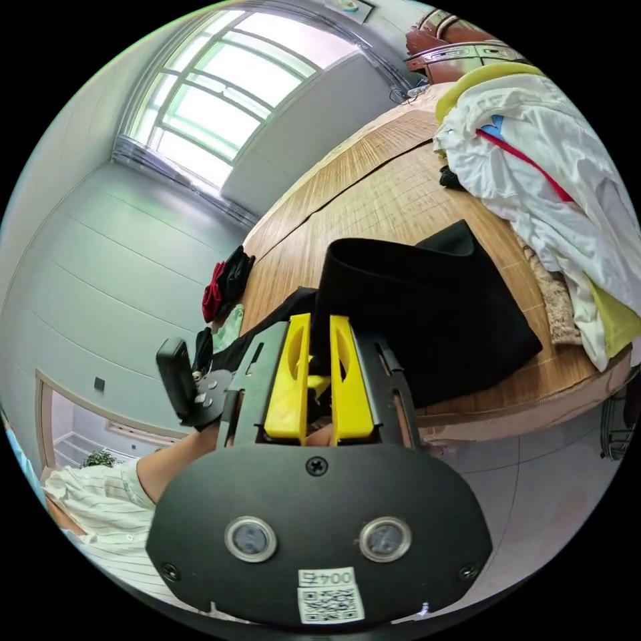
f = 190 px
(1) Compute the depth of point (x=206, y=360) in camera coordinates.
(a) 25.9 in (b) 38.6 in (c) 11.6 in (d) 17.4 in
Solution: b
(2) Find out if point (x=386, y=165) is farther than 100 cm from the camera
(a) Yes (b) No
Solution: b
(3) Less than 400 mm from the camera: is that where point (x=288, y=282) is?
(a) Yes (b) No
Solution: b
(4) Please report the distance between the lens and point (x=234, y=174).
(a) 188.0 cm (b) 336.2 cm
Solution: a
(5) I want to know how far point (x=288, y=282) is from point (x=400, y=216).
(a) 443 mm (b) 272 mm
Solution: a
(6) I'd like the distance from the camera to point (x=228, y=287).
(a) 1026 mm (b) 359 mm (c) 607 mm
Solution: a
